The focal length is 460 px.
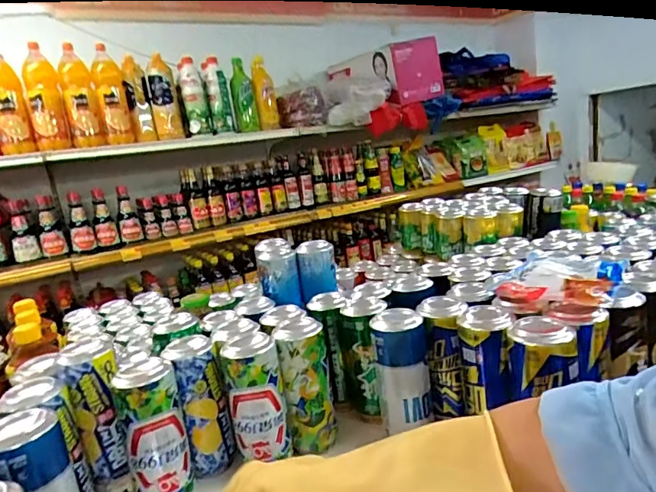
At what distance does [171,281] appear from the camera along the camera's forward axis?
1.79 meters

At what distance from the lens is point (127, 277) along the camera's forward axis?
6.278 feet

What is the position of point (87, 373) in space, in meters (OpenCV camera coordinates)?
(-0.270, 0.143, 0.513)

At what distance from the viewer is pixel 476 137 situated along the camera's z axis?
2282 mm

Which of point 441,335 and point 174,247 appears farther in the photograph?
point 174,247

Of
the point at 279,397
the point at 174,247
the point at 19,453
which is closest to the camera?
the point at 19,453

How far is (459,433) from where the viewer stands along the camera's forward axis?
0.35m

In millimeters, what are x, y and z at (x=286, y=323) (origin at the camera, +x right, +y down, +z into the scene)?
(-52, 98, 576)

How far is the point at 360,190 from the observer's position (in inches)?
84.58

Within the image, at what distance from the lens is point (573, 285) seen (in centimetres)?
51.3

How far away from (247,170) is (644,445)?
1.77m

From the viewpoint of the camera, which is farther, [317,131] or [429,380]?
[317,131]

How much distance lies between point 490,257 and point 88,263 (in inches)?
53.84

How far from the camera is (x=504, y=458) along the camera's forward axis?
1.080 feet

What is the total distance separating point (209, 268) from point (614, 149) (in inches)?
87.79

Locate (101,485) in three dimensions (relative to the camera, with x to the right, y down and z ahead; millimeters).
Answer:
(-267, 282, 538)

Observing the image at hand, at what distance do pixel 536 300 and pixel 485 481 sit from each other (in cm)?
24.5

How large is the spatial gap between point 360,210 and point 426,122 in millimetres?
524

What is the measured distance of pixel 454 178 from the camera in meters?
2.27

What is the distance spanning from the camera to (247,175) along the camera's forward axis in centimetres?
191.1

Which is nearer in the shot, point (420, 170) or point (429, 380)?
point (429, 380)

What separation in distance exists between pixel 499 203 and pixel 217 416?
0.68 meters

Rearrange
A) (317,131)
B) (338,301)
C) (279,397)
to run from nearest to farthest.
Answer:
(279,397), (338,301), (317,131)
